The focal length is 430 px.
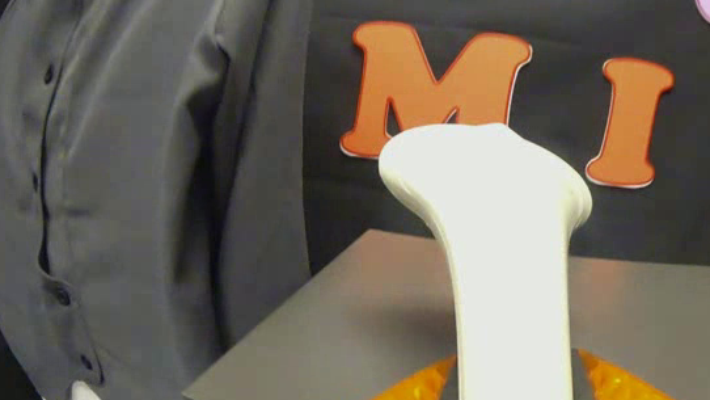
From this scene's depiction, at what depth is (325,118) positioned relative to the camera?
968 mm

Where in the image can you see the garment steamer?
(502, 273)

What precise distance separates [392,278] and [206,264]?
16.0 centimetres

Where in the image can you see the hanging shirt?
(115, 142)

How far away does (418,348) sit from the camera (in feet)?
0.811

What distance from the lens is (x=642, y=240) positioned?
875 mm

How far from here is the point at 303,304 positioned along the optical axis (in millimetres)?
307

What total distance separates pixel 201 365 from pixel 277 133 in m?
0.197

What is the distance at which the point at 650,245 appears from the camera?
2.859 feet

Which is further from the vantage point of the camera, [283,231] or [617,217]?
[617,217]

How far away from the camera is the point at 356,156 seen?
0.974 meters

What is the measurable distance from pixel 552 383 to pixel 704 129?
1046mm

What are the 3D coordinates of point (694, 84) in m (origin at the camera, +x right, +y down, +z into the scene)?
(0.777, -0.325, 0.744)

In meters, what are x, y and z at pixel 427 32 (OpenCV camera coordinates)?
(0.136, -0.419, 0.868)

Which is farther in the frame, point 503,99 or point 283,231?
point 503,99

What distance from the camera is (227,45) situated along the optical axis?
0.754ft

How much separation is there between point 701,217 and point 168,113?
44.36 inches

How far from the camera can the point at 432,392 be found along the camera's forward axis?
0.115m

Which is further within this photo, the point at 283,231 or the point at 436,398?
the point at 283,231
